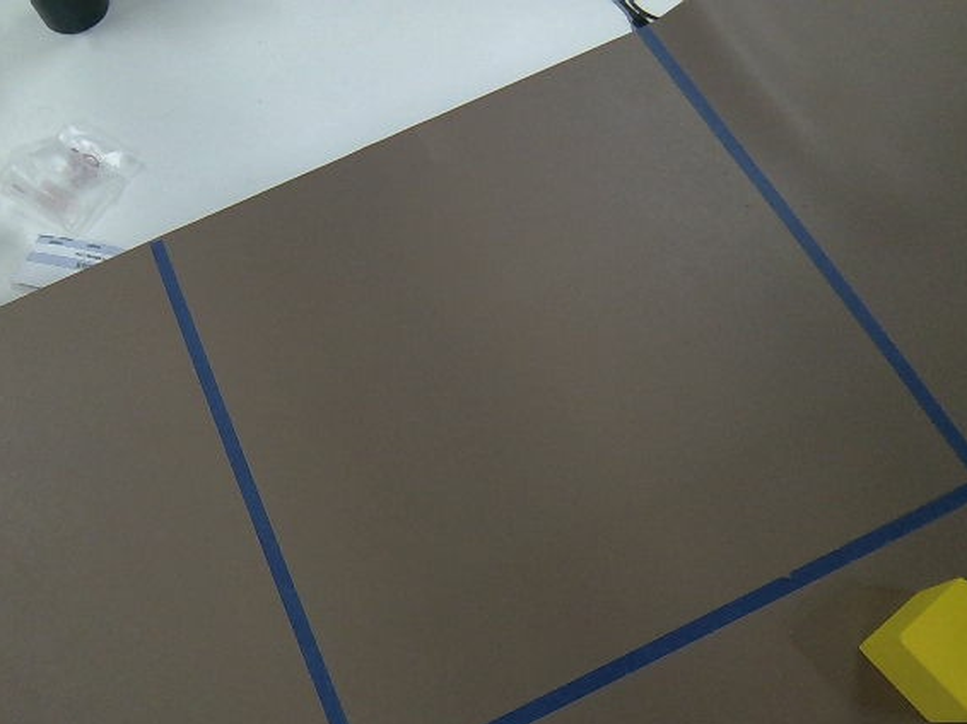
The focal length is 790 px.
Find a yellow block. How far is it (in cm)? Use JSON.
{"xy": [925, 648], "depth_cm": 39.2}
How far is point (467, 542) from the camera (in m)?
0.482
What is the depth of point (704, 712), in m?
0.438
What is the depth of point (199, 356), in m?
0.541
